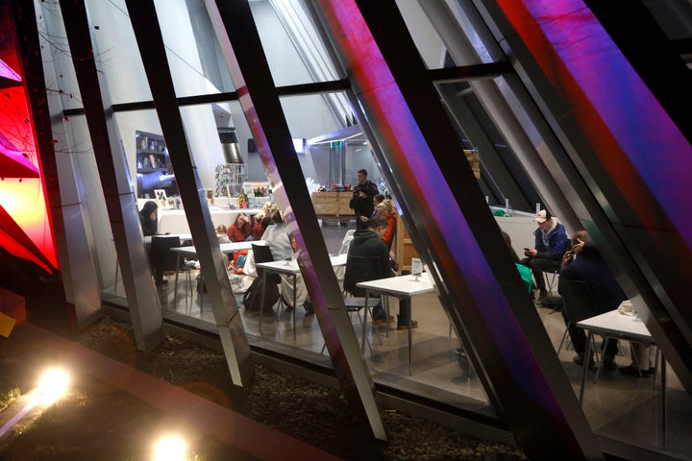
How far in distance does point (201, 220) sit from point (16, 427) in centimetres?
196

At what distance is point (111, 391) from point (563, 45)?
4.11 m

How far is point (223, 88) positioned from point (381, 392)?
1480 centimetres

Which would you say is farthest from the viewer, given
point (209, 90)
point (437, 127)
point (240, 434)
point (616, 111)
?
point (209, 90)

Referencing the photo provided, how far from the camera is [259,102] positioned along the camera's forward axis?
3.74m

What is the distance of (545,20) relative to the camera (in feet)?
8.09

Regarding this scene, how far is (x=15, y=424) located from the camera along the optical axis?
403cm

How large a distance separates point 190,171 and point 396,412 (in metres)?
2.47

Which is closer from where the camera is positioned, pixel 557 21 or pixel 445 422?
pixel 557 21

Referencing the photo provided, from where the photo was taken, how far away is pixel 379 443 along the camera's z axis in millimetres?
3688

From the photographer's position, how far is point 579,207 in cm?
300

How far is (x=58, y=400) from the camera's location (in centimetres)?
441

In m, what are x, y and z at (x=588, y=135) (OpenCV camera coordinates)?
(1.04, -0.41, 2.42)

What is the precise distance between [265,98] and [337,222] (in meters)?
12.9

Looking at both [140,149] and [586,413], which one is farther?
[140,149]

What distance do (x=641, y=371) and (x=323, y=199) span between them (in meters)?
12.3

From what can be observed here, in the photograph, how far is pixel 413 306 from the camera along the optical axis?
7395mm

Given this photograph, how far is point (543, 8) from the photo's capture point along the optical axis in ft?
8.02

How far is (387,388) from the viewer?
4.34 metres

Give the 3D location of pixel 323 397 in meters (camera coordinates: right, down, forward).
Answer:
(-0.18, 1.33, 4.50)

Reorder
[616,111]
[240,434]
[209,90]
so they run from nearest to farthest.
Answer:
[616,111] → [240,434] → [209,90]

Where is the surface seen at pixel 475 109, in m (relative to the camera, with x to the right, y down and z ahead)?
(2.49, -2.34, 10.82)

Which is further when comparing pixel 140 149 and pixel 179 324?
pixel 140 149
